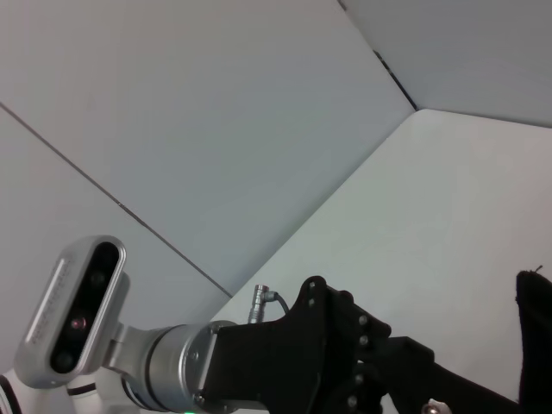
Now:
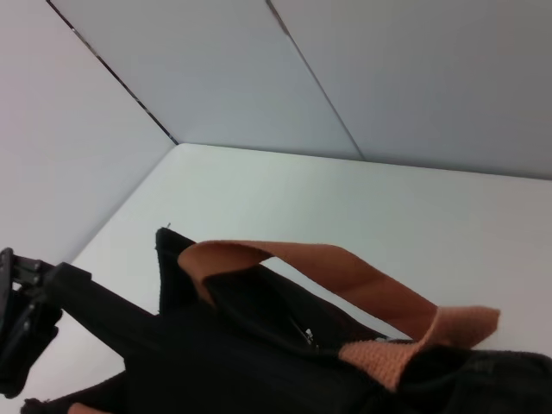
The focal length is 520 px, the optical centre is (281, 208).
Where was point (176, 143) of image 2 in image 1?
[416, 108]
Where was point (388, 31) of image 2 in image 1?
out of view
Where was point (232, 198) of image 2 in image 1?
[492, 183]
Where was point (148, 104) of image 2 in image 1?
[393, 64]
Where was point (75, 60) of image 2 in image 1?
[324, 16]
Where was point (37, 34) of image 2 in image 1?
out of view
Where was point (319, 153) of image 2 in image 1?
out of view
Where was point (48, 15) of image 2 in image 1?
out of view
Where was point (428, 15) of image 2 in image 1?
out of view
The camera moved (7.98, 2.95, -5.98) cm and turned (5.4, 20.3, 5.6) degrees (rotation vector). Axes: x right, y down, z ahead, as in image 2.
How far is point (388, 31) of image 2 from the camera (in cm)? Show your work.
Same point in image 1: out of view, so can't triangulate
Depth by eye ≈ 40.7 cm
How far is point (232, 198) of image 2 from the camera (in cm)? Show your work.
Same point in image 1: (492, 183)
Lens distortion: small
With the camera's turn undone = (492, 183) rotated by (-5.4, -20.3, -5.6) degrees = (296, 222)
Shift in x = 296 − 232 = 64 px
Pixels from centre = 296 − 281 = 15 px
Depth = (focal length × move right − pixels from centre × move ahead) ÷ shift = (520 × 7.98 − 15 × (-5.98)) ÷ 64 = (4149.6 − (-89.7)) ÷ 64 = 4239.3 ÷ 64 = 66.2 cm
